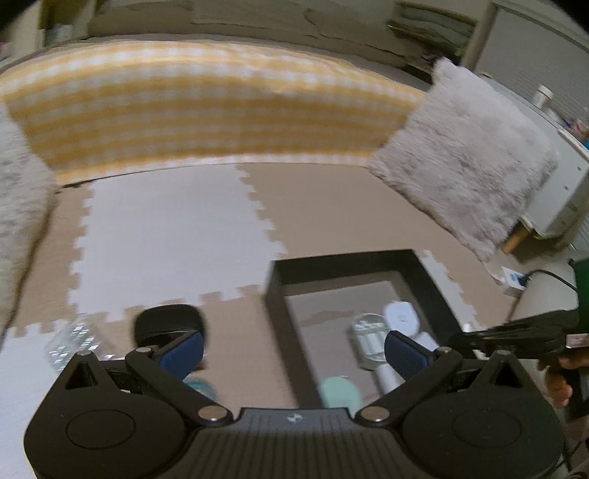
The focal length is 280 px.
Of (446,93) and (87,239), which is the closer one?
(87,239)

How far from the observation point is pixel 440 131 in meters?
0.47

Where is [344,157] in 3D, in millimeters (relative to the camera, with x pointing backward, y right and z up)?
(-603, 119, 261)

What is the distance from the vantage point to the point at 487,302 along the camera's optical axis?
42.9cm

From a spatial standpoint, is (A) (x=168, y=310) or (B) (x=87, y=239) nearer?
(A) (x=168, y=310)

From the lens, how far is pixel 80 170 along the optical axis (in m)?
0.37

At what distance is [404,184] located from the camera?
56.4cm

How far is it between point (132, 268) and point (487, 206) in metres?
0.65

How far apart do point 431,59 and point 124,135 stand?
7.073 feet

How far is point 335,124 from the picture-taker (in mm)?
503

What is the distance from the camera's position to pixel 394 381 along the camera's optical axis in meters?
0.27

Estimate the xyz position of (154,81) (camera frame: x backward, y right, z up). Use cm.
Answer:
(-29.7, -20.5, 27.6)

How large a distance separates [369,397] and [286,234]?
25.6cm

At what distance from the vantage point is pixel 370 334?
12.09 inches

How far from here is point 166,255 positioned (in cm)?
33.4

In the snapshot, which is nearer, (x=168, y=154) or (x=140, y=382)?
(x=140, y=382)

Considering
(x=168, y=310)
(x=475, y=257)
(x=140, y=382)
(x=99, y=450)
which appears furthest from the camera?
(x=475, y=257)

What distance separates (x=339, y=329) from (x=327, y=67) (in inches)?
17.86

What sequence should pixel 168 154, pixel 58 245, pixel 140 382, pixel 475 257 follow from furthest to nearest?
pixel 475 257 → pixel 168 154 → pixel 58 245 → pixel 140 382

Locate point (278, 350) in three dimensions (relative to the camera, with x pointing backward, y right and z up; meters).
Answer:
(-0.287, -0.016, -0.089)

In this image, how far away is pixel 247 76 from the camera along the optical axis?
1.156 feet

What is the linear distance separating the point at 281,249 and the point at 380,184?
34.8cm

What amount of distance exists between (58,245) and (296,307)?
1.173 feet
